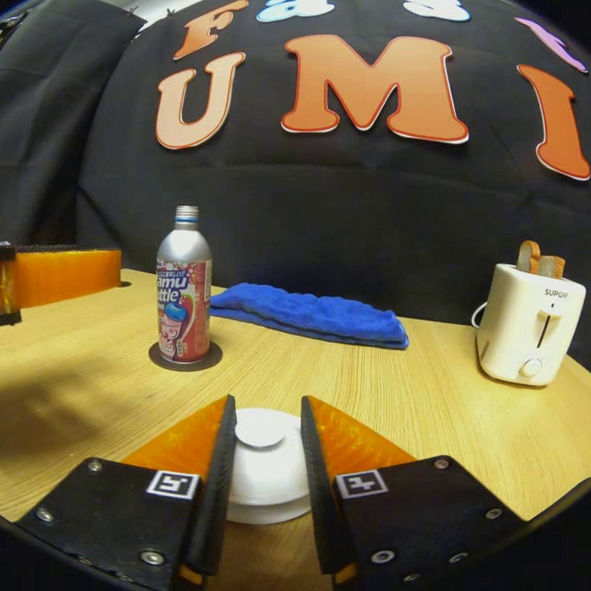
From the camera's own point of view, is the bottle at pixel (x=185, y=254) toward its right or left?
Left.
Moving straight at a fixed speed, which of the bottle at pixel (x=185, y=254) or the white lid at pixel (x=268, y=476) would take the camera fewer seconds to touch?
The white lid.
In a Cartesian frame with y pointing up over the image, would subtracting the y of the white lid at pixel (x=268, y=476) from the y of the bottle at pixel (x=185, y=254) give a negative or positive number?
Positive.
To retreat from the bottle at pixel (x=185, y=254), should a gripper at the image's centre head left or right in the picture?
Right.
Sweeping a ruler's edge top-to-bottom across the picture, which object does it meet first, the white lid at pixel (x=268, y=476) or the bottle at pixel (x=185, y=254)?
The bottle.
